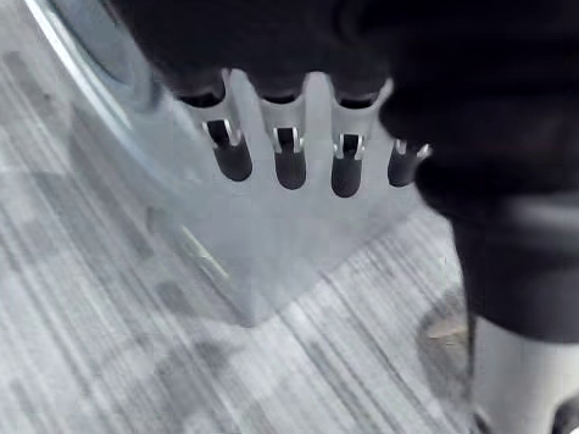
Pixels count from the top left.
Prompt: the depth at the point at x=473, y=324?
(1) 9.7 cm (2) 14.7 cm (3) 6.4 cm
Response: 1

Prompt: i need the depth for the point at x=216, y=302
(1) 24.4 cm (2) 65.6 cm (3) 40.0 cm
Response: 2

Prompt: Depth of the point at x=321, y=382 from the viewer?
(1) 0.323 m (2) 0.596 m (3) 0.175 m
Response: 2

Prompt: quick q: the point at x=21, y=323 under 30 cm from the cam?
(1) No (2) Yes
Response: 1

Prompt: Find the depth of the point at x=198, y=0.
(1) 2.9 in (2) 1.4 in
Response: 1

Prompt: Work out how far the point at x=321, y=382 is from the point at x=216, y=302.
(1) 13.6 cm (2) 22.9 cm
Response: 2

